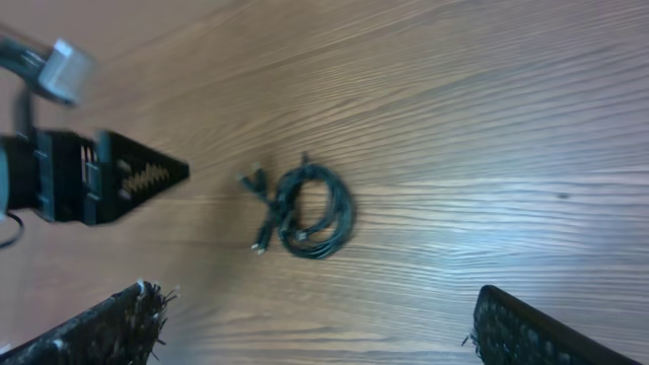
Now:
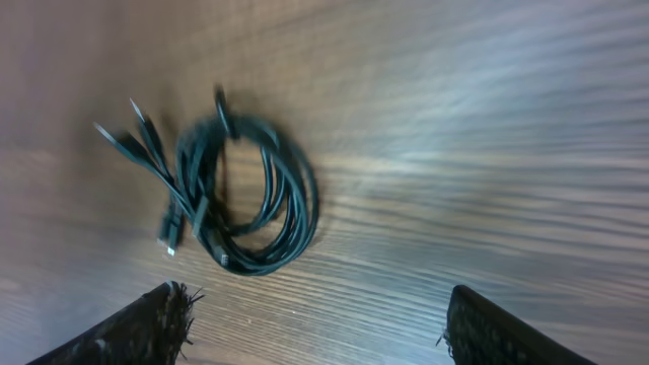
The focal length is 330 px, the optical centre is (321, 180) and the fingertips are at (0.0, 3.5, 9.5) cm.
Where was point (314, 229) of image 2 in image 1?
[351, 229]
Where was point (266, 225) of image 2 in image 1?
[322, 230]
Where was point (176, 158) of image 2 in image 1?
[274, 194]
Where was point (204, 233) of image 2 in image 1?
[286, 234]
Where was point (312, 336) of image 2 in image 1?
[349, 299]
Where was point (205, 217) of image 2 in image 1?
[289, 223]
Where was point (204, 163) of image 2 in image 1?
[290, 194]
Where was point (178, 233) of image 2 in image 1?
[267, 240]
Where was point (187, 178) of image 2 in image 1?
[279, 203]
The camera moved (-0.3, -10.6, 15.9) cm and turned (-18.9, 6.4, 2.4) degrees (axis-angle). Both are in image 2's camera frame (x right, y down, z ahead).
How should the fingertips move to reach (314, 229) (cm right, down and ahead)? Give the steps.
In image 1: (351, 229)
Lens distortion: small
Corrected for the turn = (351, 229) rotated by (18.9, -6.4, -2.4) degrees = (314, 119)
Parallax in y = 119 - 229 = -110 px
Pixels from centre = 119 - 180 = -61 px
Depth = (focal length * move down - pixels from centre * move ahead) / parallax = (330 * (-10.6) - (-61) * 15.9) / (-110) = (-3498 - (-969.9)) / (-110) = -2528.1 / (-110) = 23.0 cm
Right of the camera = (x - centre x) * depth / focal length = (314 - 321) * 23.0 / 330 = -0.5 cm
Down from the camera = (y - centre y) * depth / focal length = (229 - 180) * 23.0 / 330 = 3.4 cm
Offset = (right, down, depth) - fingertips = (-0.5, 3.4, 23.0) - (0.0, 3.5, 9.5) = (-0.5, -0.1, 13.5) cm
Between the fingers? no
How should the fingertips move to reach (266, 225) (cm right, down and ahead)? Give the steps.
In image 1: (322, 230)
Lens distortion: small
Corrected for the turn = (322, 230) rotated by (18.9, -6.4, -2.4) degrees = (284, 121)
Parallax in y = 121 - 225 = -104 px
Pixels from centre = 121 - 180 = -59 px
Depth = (focal length * move down - pixels from centre * move ahead) / parallax = (330 * (-10.6) - (-59) * 15.9) / (-104) = (-3498 - (-938.1)) / (-104) = -2559.9 / (-104) = 24.6 cm
Right of the camera = (x - centre x) * depth / focal length = (266 - 321) * 24.6 / 330 = -4.1 cm
Down from the camera = (y - centre y) * depth / focal length = (225 - 180) * 24.6 / 330 = 3.4 cm
Offset = (right, down, depth) - fingertips = (-4.1, 3.4, 24.6) - (0.0, 3.5, 9.5) = (-4.1, -0.1, 15.1) cm
Between the fingers? no
